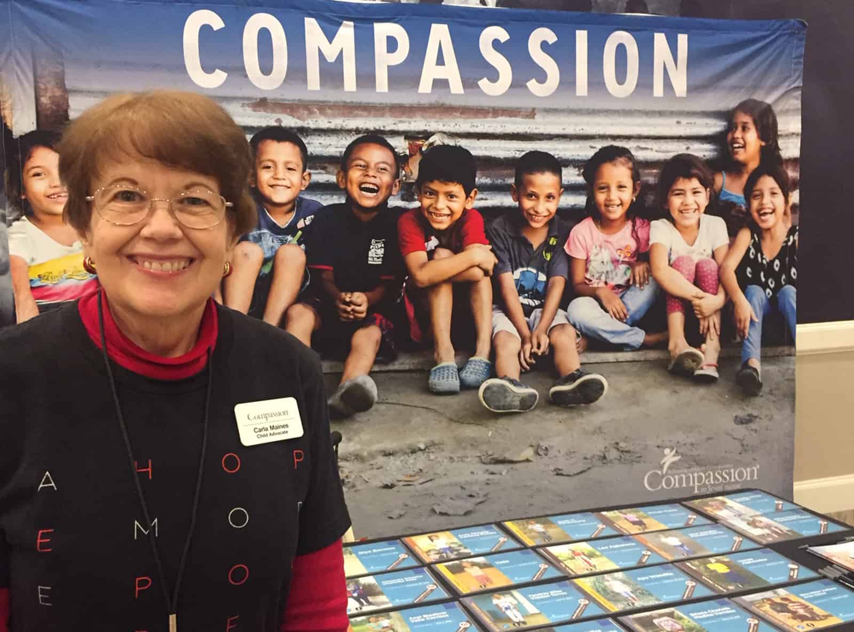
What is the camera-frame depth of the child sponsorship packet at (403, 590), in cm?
204.1
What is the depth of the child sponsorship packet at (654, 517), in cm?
255.1
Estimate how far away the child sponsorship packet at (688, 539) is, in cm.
235.5
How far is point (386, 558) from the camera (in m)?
2.252
